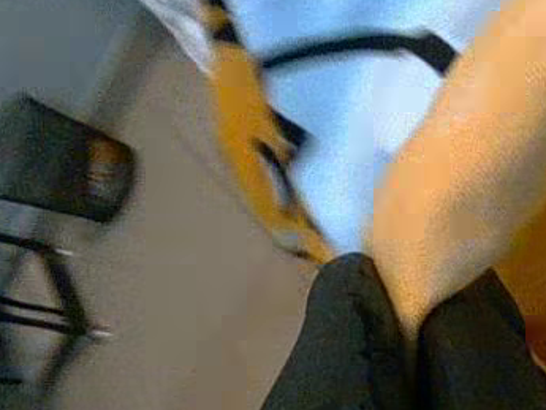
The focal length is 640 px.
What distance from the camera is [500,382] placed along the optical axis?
0.206 feet

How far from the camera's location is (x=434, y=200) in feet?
0.230

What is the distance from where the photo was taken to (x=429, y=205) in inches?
2.78

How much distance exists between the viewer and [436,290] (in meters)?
0.071

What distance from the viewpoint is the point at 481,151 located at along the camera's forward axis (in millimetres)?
67

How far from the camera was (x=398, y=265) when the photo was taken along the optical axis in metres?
0.073

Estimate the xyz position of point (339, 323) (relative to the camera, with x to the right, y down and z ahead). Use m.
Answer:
(0.007, 0.013, 0.069)

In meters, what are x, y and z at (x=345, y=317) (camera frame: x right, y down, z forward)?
(0.008, 0.012, 0.069)

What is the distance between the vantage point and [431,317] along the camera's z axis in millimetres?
70

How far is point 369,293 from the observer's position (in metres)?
0.072

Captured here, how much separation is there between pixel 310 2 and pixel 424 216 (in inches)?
3.72

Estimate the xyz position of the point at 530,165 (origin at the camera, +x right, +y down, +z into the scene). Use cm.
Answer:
(2.8, -0.4, 6.7)

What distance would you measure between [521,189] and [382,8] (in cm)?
8.1

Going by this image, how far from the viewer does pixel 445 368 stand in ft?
0.213
